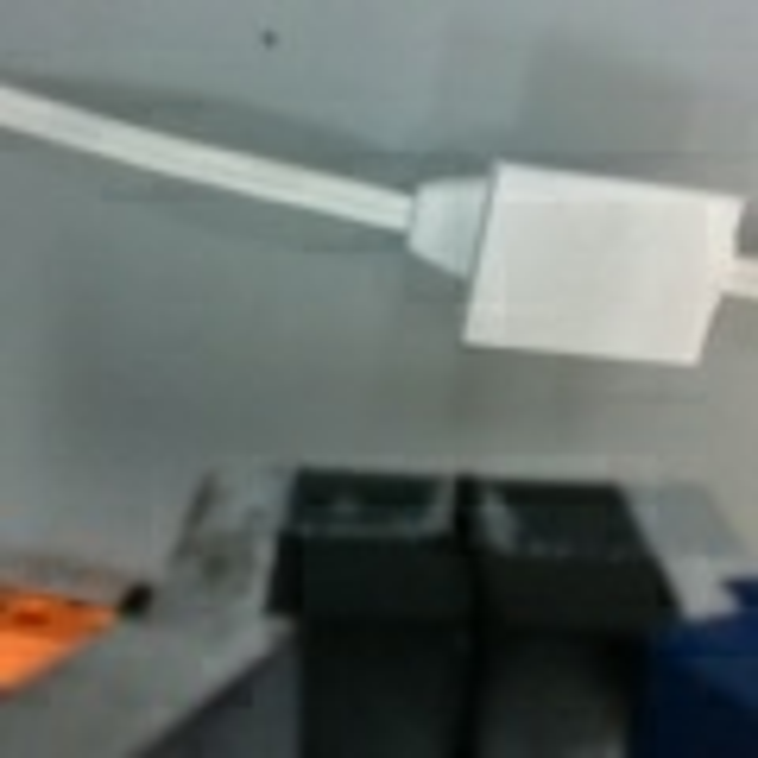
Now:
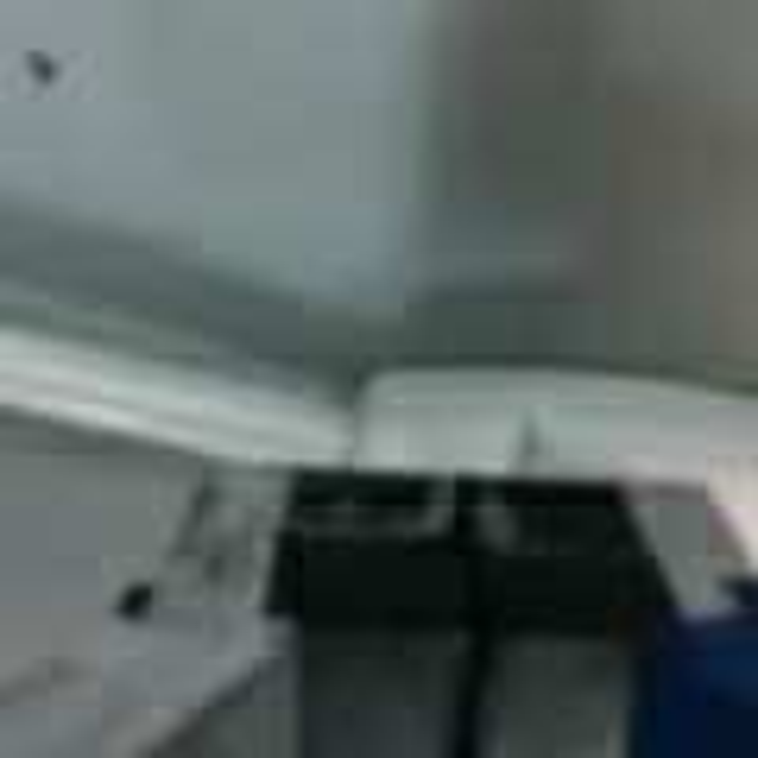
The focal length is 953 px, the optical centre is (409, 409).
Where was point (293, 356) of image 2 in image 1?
[380, 179]
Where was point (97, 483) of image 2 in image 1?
[280, 261]
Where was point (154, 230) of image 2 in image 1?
[315, 118]
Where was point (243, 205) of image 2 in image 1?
[357, 103]
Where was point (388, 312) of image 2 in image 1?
[426, 153]
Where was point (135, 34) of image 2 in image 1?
[311, 26]
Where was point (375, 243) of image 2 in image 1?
[419, 118]
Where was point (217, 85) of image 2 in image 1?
[346, 46]
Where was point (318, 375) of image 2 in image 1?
[393, 188]
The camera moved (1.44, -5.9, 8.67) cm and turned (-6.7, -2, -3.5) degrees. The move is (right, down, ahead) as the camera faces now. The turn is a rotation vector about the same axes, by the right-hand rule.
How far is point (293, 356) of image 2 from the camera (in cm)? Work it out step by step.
Same point in image 1: (380, 179)
Lens distortion: small
Corrected for the turn = (380, 179) rotated by (6.7, 2, 3.5) degrees = (431, 57)
Shift in y = 57 - 356 = -299 px
Pixels from centre = 57 - 409 = -352 px
Depth = (focal length * move down - pixels from centre * move ahead) / shift = (953 * (-5.9) - (-352) * 8.67) / (-299) = (-5622.7 - (-3051.84)) / (-299) = -2570.86 / (-299) = 8.6 cm
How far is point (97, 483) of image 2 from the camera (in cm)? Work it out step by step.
Same point in image 1: (280, 261)
Lens distortion: small
Corrected for the turn = (280, 261) rotated by (6.7, 2, 3.5) degrees = (324, 138)
Shift in y = 138 - 483 = -345 px
Pixels from centre = 138 - 409 = -271 px
Depth = (focal length * move down - pixels from centre * move ahead) / shift = (953 * (-5.9) - (-271) * 8.67) / (-345) = (-5622.7 - (-2349.57)) / (-345) = -3273.13 / (-345) = 9.5 cm
